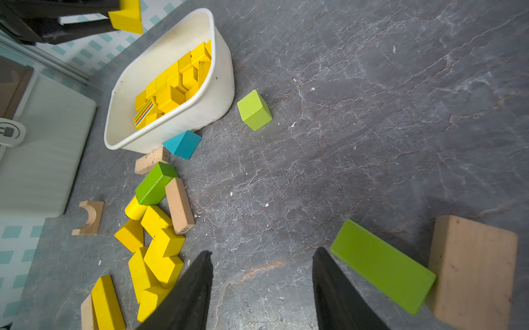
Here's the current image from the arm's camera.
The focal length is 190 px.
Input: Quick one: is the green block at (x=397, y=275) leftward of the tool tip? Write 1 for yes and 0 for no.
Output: 0
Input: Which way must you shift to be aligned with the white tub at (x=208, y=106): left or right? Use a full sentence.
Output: From the hand's current position, the white tub at (x=208, y=106) is to the left.
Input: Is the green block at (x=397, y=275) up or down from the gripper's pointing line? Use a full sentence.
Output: To aim directly at the green block at (x=397, y=275), the end effector must shift, in its own frame, down.
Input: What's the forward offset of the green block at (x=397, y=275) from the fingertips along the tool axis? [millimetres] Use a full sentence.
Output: Counting only the direction the gripper points, the green block at (x=397, y=275) is ahead of the jaw tips by 17mm.
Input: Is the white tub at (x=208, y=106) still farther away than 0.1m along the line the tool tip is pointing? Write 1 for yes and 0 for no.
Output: 1
